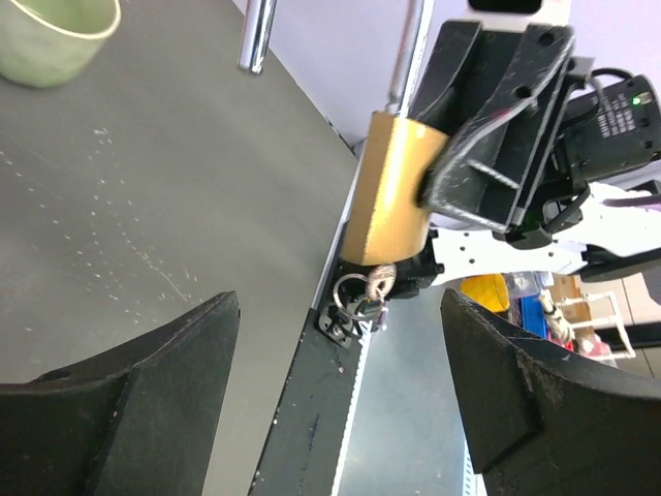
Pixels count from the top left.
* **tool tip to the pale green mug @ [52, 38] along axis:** 21.7 centimetres.
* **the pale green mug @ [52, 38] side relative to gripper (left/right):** Left.
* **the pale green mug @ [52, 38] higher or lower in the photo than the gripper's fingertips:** Higher.
